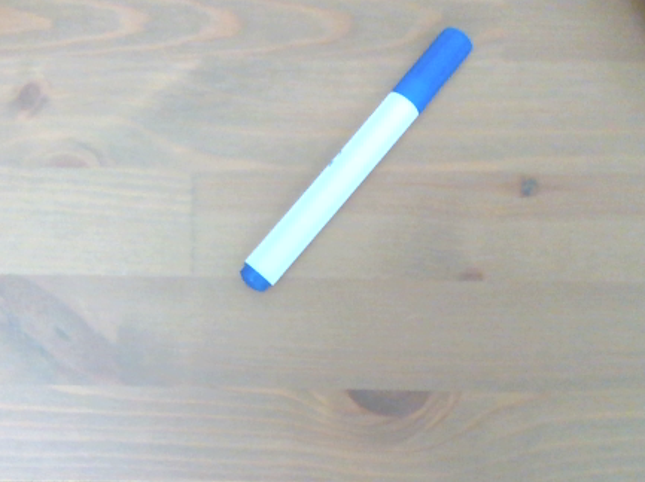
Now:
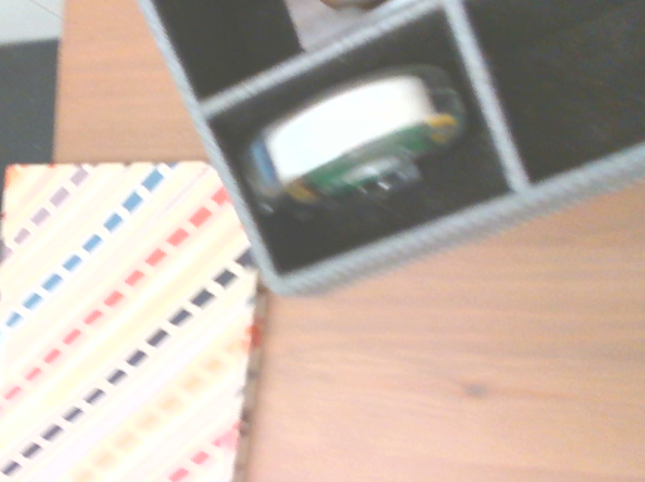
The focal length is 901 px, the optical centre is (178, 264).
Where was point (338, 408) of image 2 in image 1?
out of view
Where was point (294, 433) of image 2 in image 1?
out of view
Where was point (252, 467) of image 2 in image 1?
out of view
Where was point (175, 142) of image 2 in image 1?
out of view
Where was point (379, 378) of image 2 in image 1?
out of view
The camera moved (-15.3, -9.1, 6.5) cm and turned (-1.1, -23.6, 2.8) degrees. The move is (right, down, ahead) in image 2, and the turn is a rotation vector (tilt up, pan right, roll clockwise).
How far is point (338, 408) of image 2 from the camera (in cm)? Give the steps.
Same point in image 1: out of view, so can't triangulate
Estimated depth ≈ 38.3 cm
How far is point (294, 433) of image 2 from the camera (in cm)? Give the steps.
Same point in image 1: out of view, so can't triangulate
Estimated depth ≈ 39.1 cm
